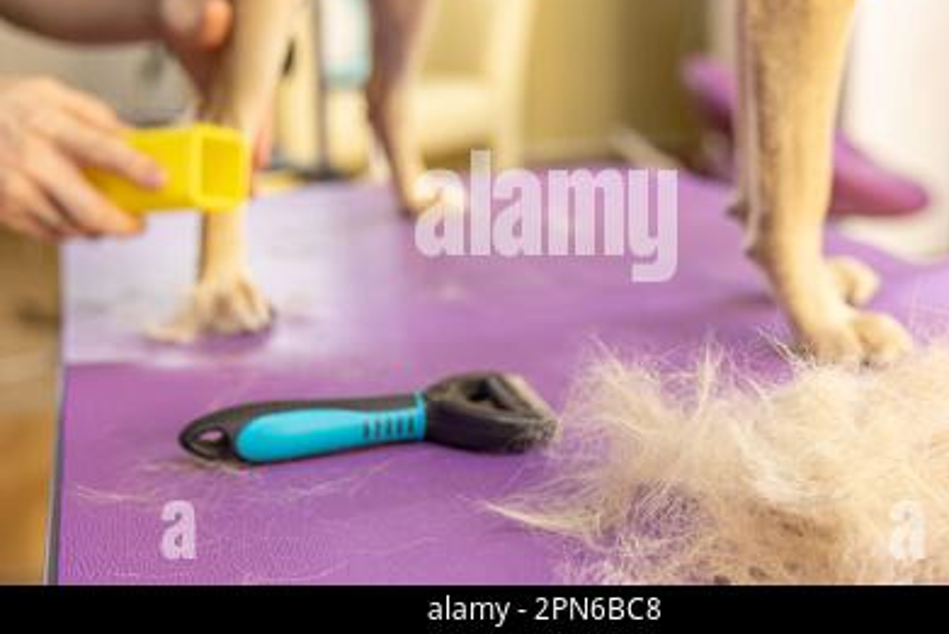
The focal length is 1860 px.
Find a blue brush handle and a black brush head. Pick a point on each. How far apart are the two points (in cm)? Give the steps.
Blue brush handle: pixel (307, 428), depth ≈ 80.2 cm
Black brush head: pixel (489, 414), depth ≈ 80.9 cm
Offset across the image ≈ 7.9 cm
Depth offset = 80.9 - 80.2 = 0.7 cm
Distance = √(offset across the image² + depth offset²) = √(7.9² + 0.7²) = 7.9 cm
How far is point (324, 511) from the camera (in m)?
0.755
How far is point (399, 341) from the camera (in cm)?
96.9
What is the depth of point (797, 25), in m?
0.877
